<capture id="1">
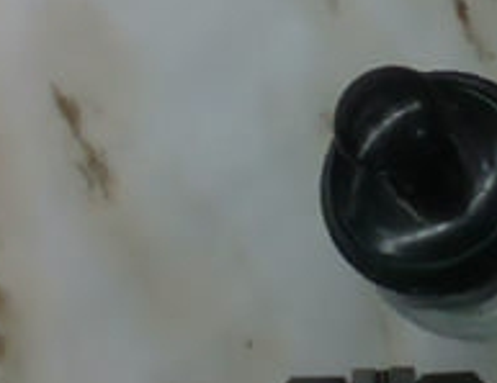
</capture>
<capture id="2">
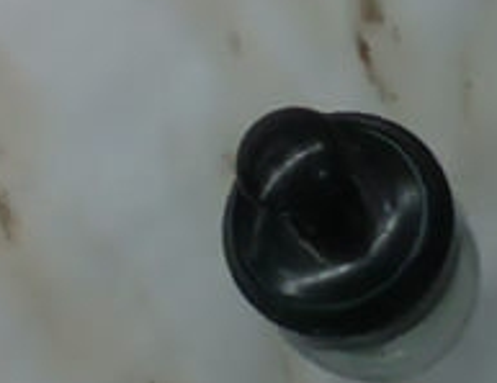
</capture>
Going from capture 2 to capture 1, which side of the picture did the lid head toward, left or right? right
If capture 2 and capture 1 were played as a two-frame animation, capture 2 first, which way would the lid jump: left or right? right
